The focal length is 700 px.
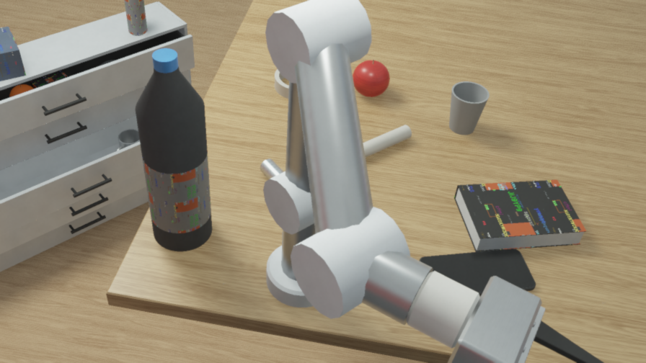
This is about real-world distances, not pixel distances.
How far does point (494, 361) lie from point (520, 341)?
0.116 feet

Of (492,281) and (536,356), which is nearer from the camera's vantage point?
(492,281)

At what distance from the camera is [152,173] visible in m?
0.94

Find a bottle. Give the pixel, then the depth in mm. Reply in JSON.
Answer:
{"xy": [174, 156], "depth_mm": 905}

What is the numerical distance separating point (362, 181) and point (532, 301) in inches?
7.29

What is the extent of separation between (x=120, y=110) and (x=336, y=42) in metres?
1.50

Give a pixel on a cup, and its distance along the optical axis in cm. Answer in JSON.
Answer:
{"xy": [464, 110], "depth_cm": 123.1}

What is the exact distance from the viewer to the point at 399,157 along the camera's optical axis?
1.22 meters

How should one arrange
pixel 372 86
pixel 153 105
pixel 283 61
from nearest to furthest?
pixel 283 61 → pixel 153 105 → pixel 372 86

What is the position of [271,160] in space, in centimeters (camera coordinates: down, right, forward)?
(-3.5, -8.5, 115.4)

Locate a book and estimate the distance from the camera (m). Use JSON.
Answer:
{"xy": [518, 215], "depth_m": 1.088}

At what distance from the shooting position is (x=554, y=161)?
1.24 m

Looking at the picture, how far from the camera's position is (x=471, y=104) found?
121.7cm

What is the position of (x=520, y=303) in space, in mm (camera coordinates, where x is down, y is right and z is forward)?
(107, 173, 612)

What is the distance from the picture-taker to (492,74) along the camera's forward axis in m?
1.43

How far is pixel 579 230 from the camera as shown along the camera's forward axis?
3.519 ft

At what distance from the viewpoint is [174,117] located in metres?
0.87

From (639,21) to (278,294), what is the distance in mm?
1169

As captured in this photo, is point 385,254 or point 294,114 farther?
point 294,114

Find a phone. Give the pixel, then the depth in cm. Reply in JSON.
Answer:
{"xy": [483, 268], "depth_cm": 103.4}

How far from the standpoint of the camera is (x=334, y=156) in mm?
652
